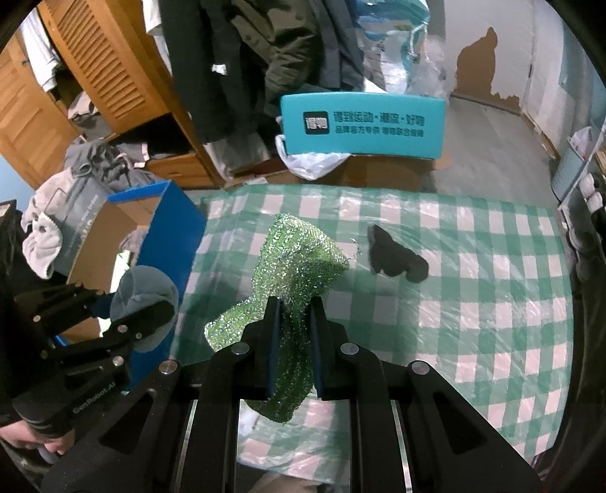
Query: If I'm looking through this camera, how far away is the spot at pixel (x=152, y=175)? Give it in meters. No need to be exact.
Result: approximately 0.93 meters
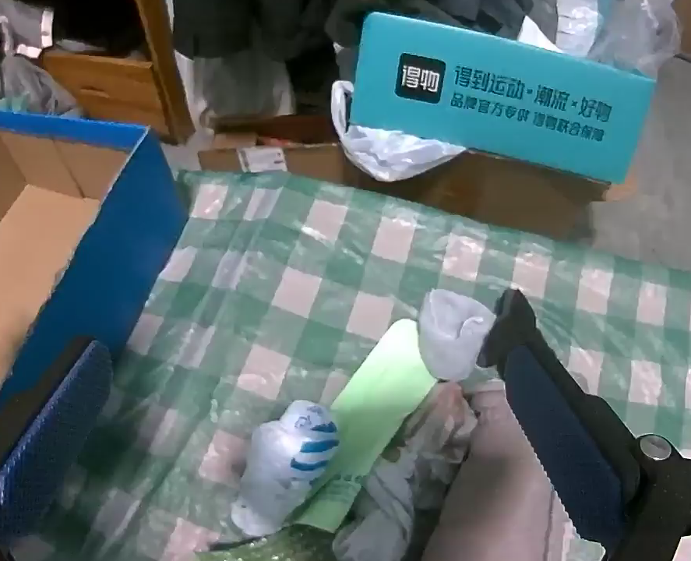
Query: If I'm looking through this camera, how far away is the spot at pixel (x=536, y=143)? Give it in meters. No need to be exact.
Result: approximately 0.51 meters
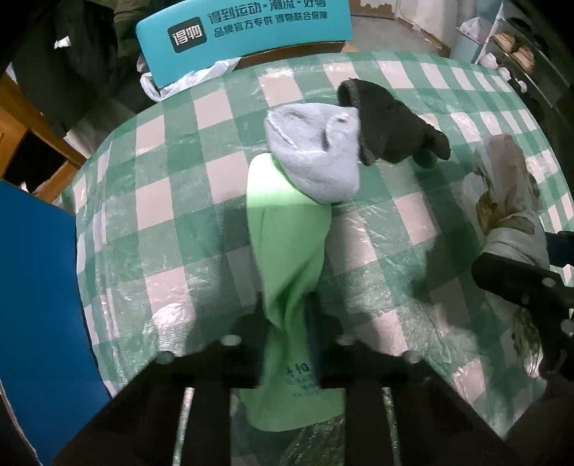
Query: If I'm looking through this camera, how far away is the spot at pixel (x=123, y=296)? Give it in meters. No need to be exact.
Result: approximately 0.12 meters
